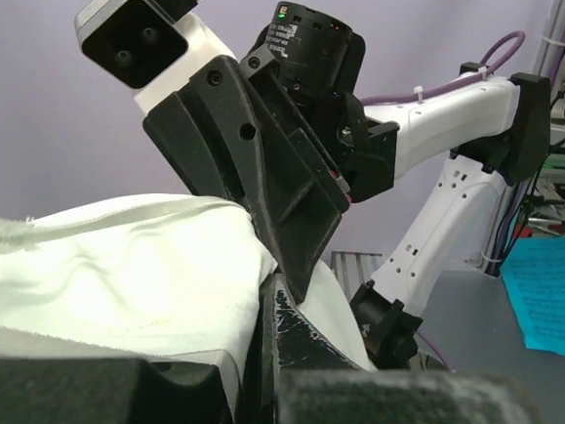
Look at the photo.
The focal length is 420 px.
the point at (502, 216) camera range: 750 mm
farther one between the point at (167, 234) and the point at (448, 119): the point at (448, 119)
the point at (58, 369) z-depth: 34 mm
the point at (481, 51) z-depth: 640 mm
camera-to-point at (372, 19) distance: 630 mm
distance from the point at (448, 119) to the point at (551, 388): 442 mm
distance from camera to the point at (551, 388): 578 mm
